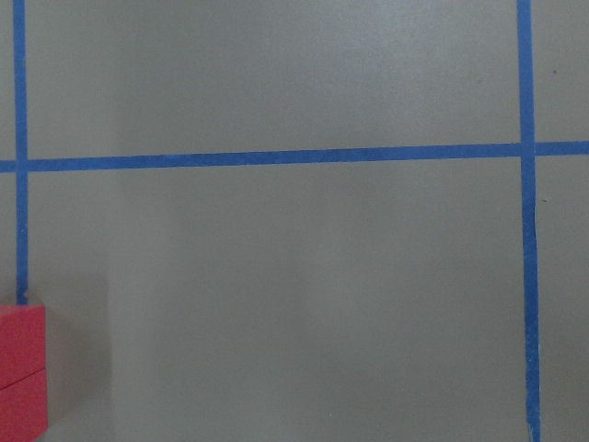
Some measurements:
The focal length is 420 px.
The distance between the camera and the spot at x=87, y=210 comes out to 339mm.
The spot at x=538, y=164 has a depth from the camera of 312mm.
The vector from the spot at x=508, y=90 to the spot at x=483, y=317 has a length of 169mm.
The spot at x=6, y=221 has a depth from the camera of 344mm.
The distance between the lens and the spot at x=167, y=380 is 332mm.
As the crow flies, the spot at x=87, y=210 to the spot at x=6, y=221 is 70mm.
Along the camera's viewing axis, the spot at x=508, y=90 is 314mm out.
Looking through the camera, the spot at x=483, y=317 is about 314mm away.
